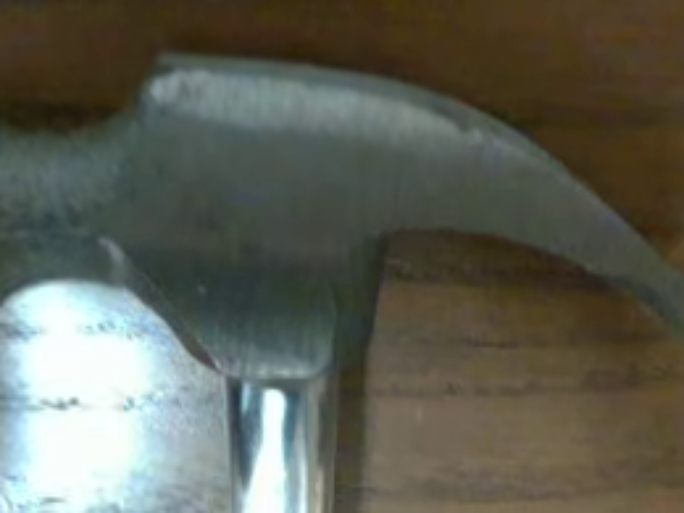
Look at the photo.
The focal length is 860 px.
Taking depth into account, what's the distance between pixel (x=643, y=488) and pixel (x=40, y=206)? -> 68 millimeters
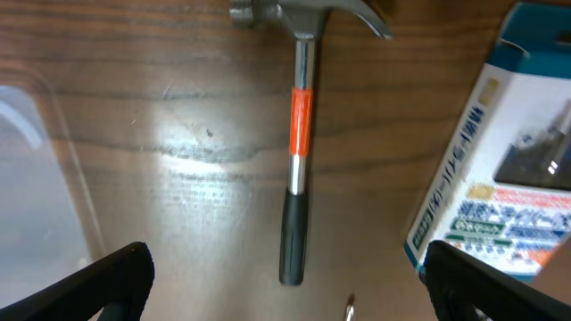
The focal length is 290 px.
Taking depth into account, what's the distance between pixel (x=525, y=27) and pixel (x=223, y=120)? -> 146 millimeters
